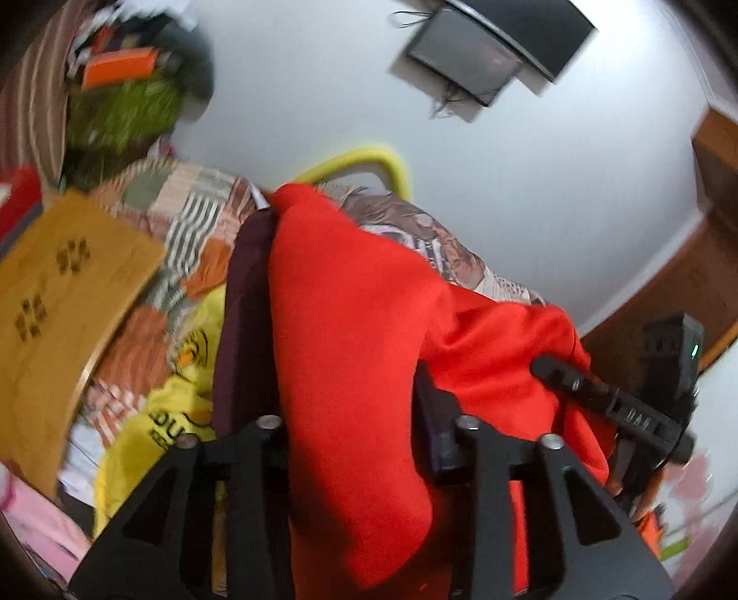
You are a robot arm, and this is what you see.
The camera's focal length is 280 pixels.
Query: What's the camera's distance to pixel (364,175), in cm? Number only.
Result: 111
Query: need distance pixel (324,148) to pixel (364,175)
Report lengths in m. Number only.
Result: 0.20
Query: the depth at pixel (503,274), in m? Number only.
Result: 1.47
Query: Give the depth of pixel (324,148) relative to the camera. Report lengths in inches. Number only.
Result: 40
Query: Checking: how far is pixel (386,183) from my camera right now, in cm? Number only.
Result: 113
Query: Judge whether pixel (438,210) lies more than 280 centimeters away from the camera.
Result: No.
